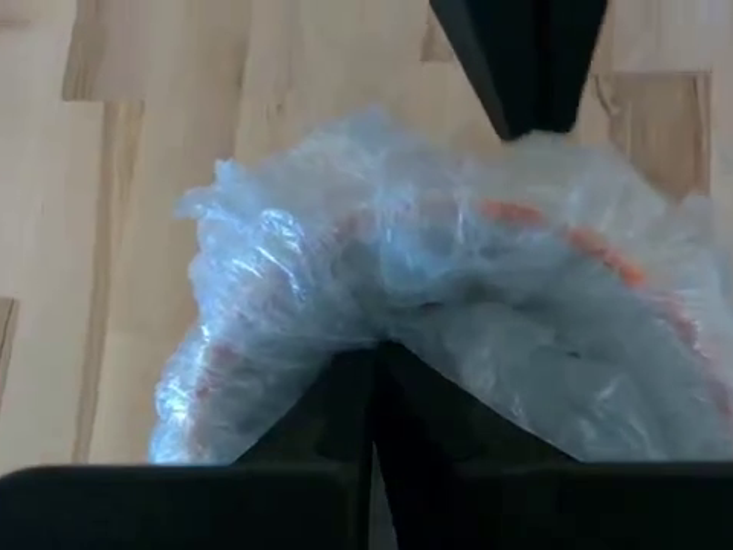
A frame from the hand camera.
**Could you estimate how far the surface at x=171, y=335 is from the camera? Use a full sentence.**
Looking through the camera, the surface at x=171, y=335 is about 184 millimeters away.

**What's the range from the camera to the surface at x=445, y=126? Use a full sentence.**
The range from the camera to the surface at x=445, y=126 is 188 millimeters.

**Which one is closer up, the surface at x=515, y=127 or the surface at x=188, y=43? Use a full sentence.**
In this photo, of the surface at x=515, y=127 and the surface at x=188, y=43, the one closer to the camera is the surface at x=515, y=127.

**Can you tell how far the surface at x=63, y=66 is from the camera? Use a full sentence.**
From the lens, the surface at x=63, y=66 is about 209 millimeters away.

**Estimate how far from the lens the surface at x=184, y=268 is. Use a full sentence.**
The camera's distance to the surface at x=184, y=268 comes out to 188 millimeters.

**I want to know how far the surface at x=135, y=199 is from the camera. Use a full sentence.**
The camera's distance to the surface at x=135, y=199 comes out to 195 millimeters.

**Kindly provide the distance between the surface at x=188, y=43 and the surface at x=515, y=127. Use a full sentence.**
The direct distance between the surface at x=188, y=43 and the surface at x=515, y=127 works out to 169 millimeters.

